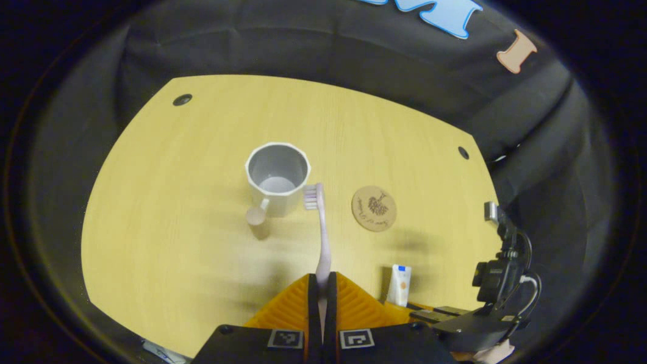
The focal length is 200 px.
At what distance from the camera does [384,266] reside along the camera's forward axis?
0.32m

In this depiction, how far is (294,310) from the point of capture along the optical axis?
0.08m

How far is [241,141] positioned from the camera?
37.7 cm

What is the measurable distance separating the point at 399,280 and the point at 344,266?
101mm

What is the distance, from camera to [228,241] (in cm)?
27.6

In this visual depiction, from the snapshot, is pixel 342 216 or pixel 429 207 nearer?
pixel 342 216

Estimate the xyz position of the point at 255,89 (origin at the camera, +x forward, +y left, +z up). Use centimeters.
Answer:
(47.2, 19.2, 30.5)

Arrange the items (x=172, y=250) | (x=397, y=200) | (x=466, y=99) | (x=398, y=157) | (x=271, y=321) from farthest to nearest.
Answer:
(x=466, y=99), (x=398, y=157), (x=397, y=200), (x=172, y=250), (x=271, y=321)

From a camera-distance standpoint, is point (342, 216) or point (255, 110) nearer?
point (342, 216)

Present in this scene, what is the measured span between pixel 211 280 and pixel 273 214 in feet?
0.55

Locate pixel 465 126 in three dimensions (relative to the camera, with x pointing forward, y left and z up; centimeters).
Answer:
(65.0, -62.6, 28.7)

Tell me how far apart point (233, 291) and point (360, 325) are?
0.847 ft

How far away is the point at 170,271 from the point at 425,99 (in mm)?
899

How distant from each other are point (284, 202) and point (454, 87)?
730 millimetres

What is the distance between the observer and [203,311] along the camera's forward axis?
0.646ft

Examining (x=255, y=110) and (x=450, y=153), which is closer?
(x=255, y=110)

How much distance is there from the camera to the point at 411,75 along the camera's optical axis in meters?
0.51

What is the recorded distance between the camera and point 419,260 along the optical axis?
34.1 cm

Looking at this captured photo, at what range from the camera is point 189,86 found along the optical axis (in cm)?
43.4

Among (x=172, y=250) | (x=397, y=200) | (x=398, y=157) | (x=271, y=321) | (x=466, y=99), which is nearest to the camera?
(x=271, y=321)

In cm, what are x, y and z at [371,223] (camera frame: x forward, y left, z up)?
(35.5, -9.2, -8.9)

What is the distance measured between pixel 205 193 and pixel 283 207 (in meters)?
0.16

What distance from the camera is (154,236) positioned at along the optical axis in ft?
0.78
